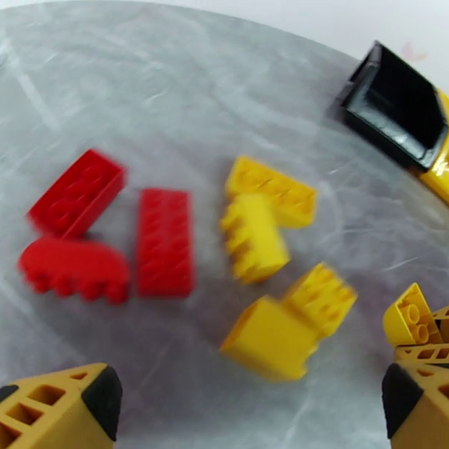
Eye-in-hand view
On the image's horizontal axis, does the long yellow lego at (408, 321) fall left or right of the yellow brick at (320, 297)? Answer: Right
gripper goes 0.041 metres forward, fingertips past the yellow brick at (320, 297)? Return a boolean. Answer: False
